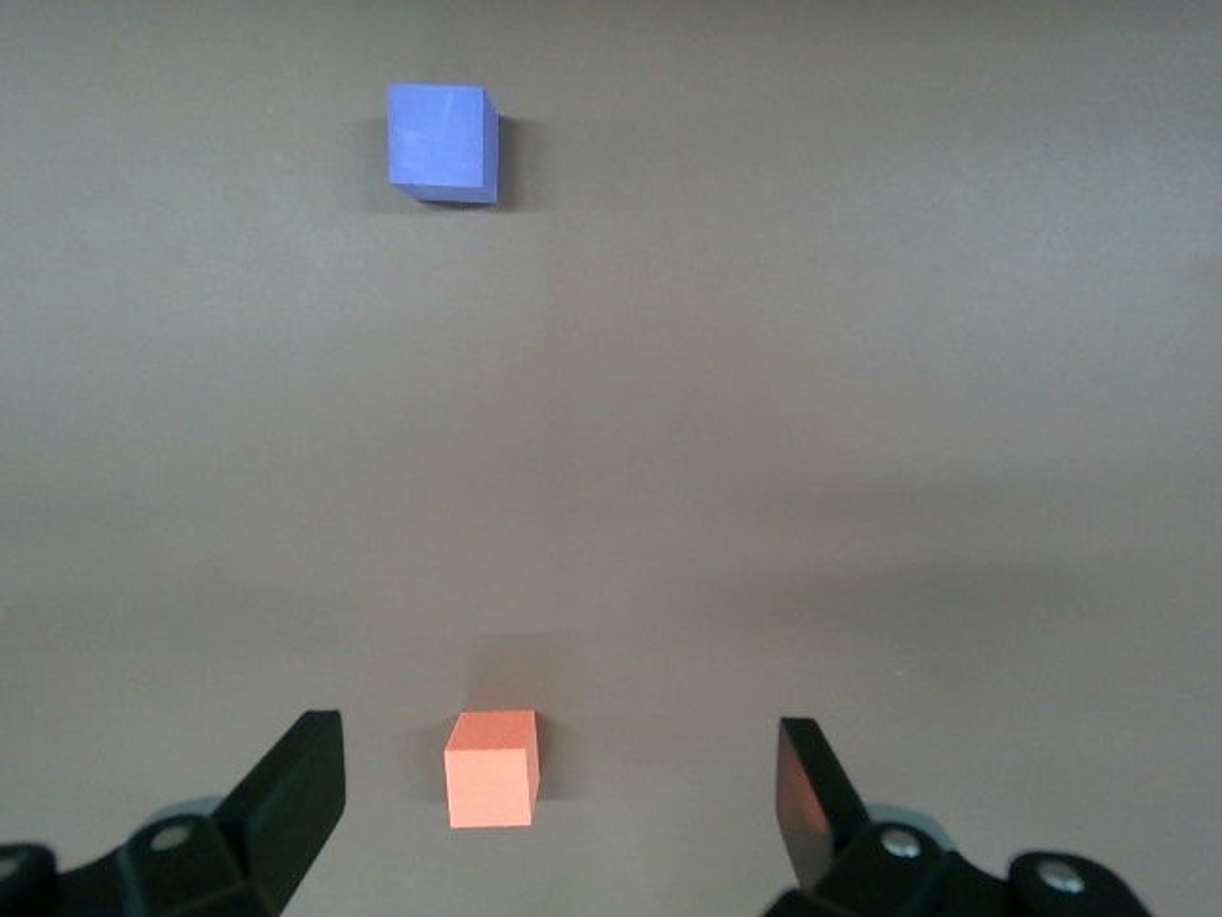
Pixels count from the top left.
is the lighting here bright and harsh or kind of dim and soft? kind of dim and soft
Does the purple block at x=443, y=144 stretch wider than 0.06 m? Yes or no? yes
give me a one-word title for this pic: blocks
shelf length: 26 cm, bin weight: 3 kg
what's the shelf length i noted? 26 cm
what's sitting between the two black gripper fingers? an orange block
